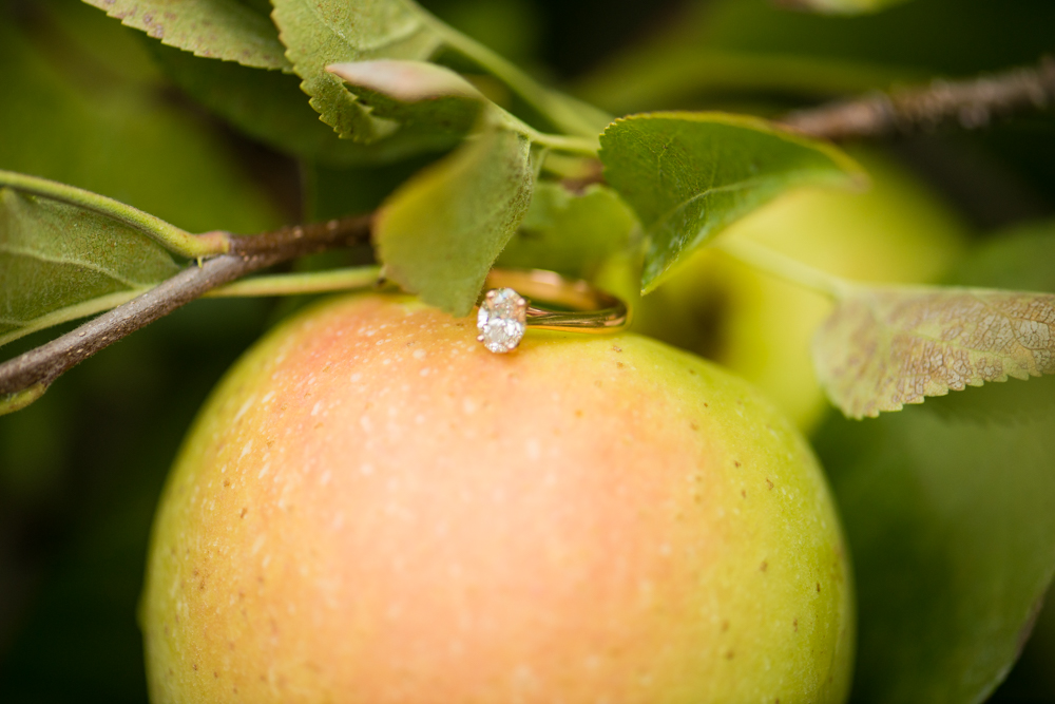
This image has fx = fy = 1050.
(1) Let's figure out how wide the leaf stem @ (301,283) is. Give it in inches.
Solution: roughly 0.1 inches
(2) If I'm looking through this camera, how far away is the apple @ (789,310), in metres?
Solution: roughly 0.176 metres
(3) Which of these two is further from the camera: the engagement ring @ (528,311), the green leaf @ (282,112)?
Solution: the green leaf
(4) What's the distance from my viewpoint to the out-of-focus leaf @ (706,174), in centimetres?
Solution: roughly 11.8 centimetres
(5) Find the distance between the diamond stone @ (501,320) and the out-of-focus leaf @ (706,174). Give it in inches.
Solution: roughly 1.1 inches
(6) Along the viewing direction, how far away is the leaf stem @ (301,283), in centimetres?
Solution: roughly 12.3 centimetres
